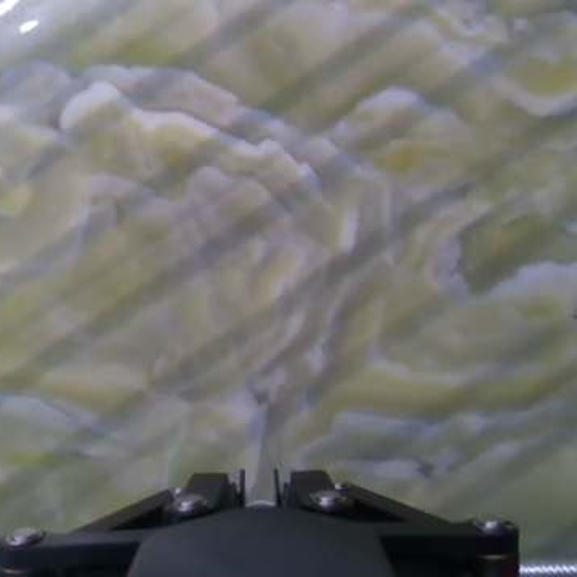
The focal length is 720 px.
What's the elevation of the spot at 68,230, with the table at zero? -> Roughly 0.0 cm
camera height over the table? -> Roughly 33.0 cm
